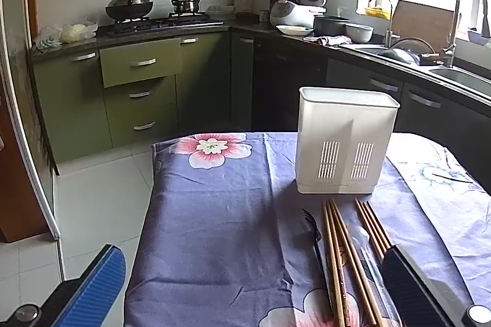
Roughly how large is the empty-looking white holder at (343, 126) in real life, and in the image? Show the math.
Physical size ≈ 16.7 cm
Edge pixels: (343, 192), (349, 90)
Apparent size = √((349 - 343)² + (192 - 90)²) = 102 px
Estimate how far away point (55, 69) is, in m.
1.47
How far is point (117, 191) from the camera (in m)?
1.70
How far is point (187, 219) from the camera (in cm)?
44.3
